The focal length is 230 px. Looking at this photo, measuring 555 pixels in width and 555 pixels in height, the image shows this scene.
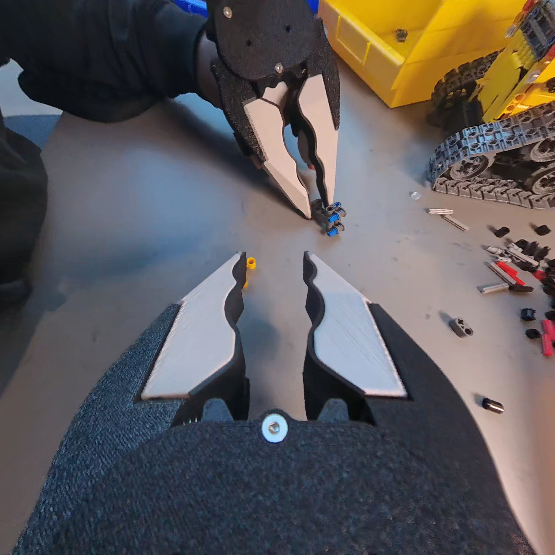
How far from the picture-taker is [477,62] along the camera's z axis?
0.831ft

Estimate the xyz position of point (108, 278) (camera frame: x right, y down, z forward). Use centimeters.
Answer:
(-13.8, 0.1, 19.1)

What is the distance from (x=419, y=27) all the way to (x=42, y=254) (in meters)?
0.639

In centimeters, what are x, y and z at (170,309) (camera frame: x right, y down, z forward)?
(-4.1, 1.2, 9.0)

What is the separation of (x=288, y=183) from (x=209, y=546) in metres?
0.204

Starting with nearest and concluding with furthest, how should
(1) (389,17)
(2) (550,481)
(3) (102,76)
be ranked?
(2) (550,481) → (3) (102,76) → (1) (389,17)

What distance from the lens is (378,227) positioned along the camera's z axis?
22.3 cm

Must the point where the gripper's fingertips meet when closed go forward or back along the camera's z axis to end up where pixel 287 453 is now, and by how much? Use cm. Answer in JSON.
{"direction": "back", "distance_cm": 10.5}

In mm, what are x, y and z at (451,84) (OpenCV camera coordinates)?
(193, -215, 259)

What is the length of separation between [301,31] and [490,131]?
0.182 meters

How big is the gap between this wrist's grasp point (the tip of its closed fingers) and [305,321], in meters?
0.060

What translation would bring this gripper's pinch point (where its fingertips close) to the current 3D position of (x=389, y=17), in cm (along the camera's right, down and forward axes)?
(18.1, -40.4, 22.3)

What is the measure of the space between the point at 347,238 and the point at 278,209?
7.2cm

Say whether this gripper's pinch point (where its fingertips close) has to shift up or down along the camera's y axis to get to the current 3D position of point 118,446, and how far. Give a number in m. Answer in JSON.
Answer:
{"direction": "down", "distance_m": 0.052}

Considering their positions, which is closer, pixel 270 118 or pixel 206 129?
pixel 270 118

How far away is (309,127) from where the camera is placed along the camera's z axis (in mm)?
191

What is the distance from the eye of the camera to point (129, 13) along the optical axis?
0.215m

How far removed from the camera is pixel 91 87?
26.6 cm

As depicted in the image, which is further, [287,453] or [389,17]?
[389,17]

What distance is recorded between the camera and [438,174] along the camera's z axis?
228mm

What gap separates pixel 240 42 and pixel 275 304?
0.187 metres

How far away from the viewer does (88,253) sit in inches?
7.86

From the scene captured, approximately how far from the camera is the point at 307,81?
0.179 m

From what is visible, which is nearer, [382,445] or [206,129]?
[382,445]

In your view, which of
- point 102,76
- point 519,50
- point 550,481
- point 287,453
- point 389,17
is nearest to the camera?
point 287,453

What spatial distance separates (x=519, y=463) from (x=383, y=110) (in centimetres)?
37.1

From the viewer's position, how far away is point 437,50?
252 mm
